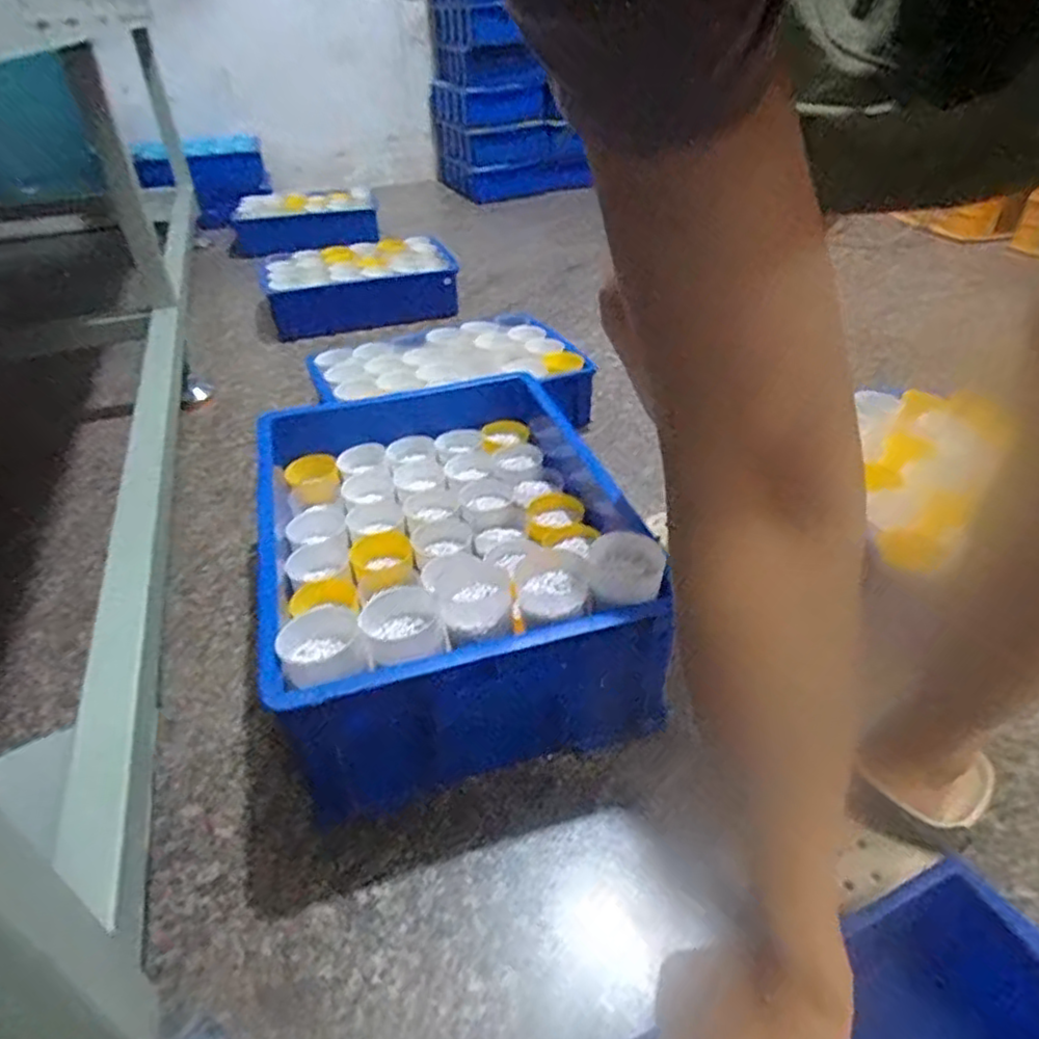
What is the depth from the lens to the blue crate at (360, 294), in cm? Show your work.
Edge pixels: (265, 299), (459, 269)
Actual size across the view ≈ 42.3 cm
Size in the image = √((459 − 265)² + (299 − 269)²) = 196 px
Focal length ≈ 700 px
Distance from the camera = focal length × actual size / size in the image = 700 × 42.3 / 196 = 151.1 cm
